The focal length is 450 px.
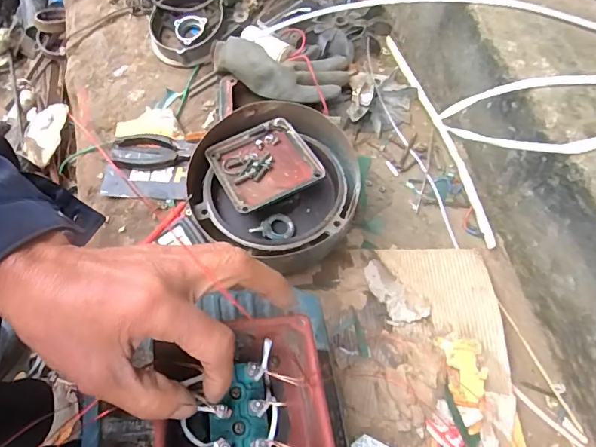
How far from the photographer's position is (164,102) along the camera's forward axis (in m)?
0.673

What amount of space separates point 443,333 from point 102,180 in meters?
0.497

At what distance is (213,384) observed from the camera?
0.854ft

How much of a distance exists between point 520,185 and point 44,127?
0.803 meters

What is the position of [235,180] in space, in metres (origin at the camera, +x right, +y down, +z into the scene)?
(-0.079, -0.052, 0.532)

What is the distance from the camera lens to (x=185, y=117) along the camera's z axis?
2.192ft

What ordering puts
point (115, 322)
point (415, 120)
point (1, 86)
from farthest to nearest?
point (1, 86)
point (415, 120)
point (115, 322)

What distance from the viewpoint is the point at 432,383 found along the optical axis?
1.677 ft

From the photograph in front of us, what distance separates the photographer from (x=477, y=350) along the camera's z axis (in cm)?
51.8

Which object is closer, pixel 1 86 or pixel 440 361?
pixel 440 361

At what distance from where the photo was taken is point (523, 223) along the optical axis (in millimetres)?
534

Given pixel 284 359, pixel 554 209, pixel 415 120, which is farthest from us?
pixel 415 120

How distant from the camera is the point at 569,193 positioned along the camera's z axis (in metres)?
0.459

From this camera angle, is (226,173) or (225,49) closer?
(226,173)

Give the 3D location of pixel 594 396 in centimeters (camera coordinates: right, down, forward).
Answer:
(27.6, 16.4, 48.8)

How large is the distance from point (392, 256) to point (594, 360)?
0.207 metres

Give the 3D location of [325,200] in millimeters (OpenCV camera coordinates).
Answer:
(27, -28, 548)

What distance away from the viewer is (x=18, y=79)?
0.871 meters

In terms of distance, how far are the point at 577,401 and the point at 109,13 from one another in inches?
34.00

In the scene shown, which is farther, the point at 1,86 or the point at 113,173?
the point at 1,86

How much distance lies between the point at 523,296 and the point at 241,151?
0.363 m

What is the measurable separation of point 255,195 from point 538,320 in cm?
33.7

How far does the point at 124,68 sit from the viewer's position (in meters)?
0.702
